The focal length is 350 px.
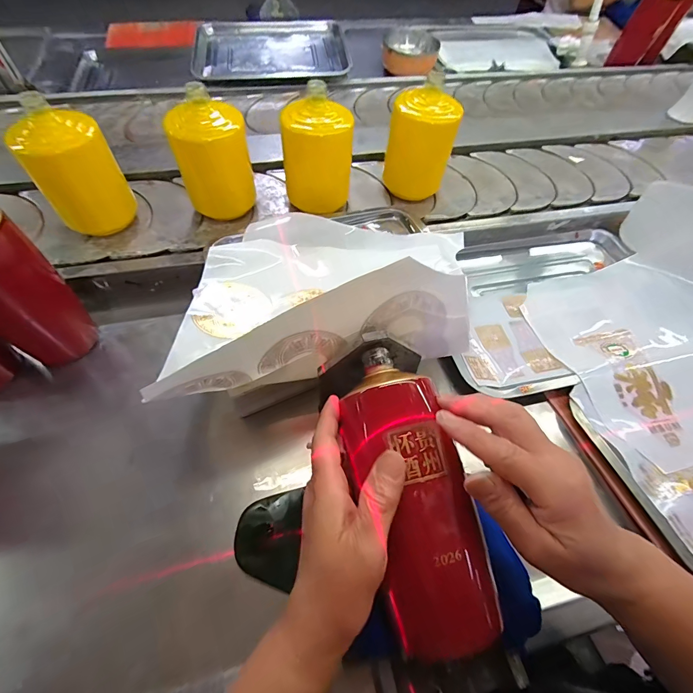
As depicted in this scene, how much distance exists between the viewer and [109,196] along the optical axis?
18.75 inches

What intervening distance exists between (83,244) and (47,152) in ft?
0.396

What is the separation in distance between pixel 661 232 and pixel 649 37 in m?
0.802

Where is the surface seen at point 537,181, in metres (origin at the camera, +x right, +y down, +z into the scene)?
(0.342, -0.296, 0.630)

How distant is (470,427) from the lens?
0.722 ft

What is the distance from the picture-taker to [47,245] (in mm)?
481

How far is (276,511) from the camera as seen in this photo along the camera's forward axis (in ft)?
1.071

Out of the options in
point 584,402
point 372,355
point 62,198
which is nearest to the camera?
point 372,355

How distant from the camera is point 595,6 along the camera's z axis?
0.903 metres

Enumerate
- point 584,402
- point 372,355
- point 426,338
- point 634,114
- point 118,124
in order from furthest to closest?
point 634,114, point 118,124, point 584,402, point 426,338, point 372,355

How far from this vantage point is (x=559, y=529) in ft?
0.658

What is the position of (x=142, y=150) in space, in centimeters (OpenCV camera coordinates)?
(-34.3, -33.0, 59.2)

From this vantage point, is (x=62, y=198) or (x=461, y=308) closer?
(x=461, y=308)

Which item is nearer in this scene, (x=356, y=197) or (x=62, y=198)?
(x=62, y=198)

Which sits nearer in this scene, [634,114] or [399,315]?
[399,315]

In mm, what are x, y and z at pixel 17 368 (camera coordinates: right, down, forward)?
(-379, 25, 405)

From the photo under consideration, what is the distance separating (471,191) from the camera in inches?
23.89

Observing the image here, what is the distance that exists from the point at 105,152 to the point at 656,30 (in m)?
1.300

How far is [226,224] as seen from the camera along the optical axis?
1.732 ft

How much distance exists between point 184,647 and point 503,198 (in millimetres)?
696

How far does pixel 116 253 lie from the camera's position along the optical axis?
48.2 centimetres

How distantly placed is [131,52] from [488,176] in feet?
3.062

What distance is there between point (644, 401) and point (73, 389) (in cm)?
65.5
